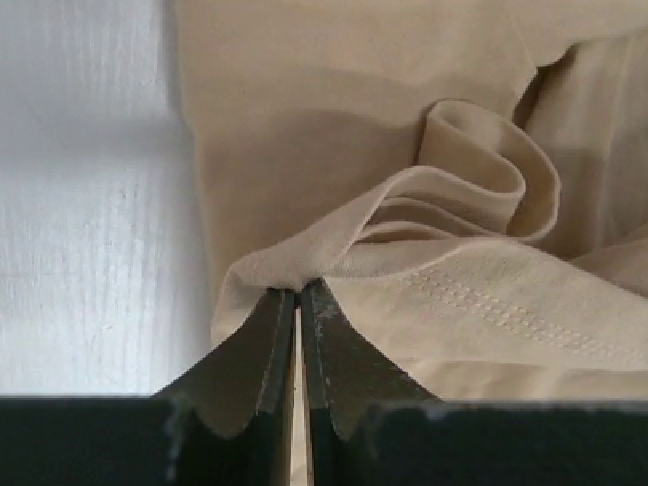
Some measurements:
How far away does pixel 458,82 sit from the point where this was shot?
About 19.2 centimeters.

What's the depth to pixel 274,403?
About 7.9 centimeters.

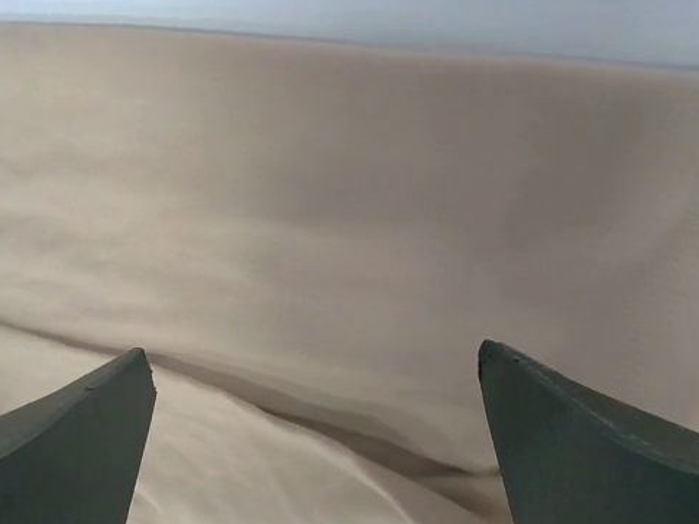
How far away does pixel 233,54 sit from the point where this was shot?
About 20.7 centimeters.

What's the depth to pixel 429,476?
About 22.1 centimeters.

